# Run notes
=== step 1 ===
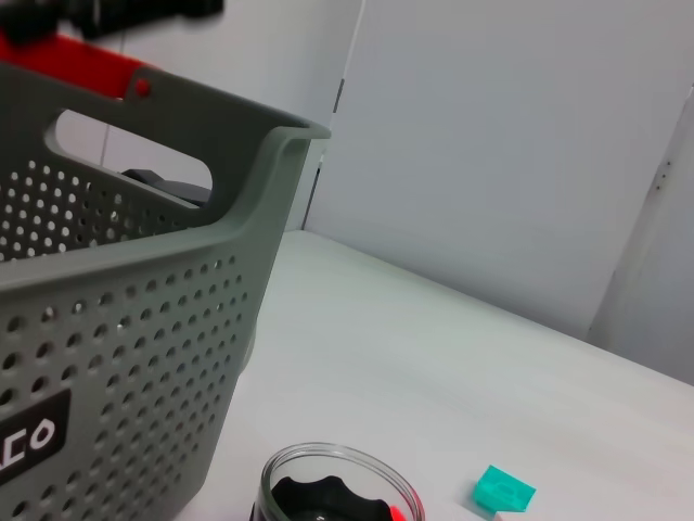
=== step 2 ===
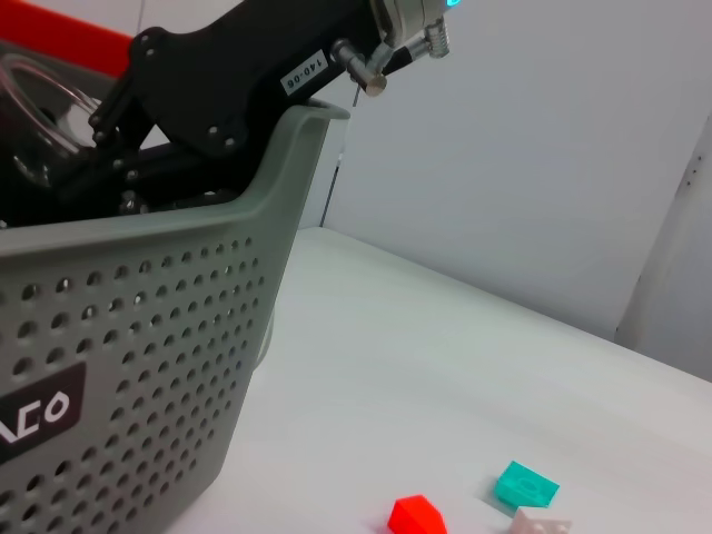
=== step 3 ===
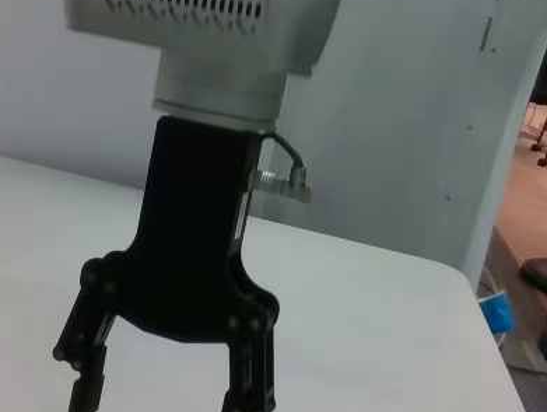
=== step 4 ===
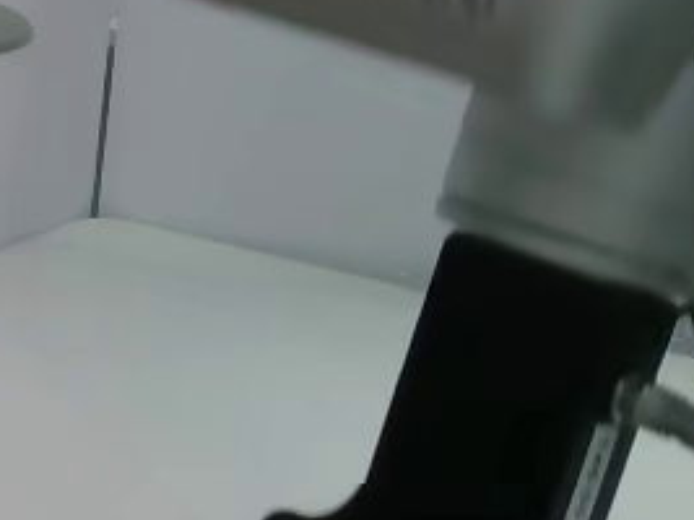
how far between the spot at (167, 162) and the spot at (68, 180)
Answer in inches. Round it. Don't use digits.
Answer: two inches
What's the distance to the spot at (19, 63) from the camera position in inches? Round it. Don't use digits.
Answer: thirty inches
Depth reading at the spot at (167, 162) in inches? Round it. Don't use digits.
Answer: thirty-four inches
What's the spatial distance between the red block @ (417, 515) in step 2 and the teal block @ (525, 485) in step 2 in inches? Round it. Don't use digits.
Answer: four inches
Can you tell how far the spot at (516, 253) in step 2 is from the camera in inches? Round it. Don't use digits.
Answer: thirty-three inches
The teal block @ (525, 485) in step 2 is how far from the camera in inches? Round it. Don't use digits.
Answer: sixteen inches
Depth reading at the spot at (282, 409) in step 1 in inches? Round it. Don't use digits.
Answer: seventeen inches
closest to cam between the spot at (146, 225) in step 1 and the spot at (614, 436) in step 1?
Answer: the spot at (146, 225) in step 1
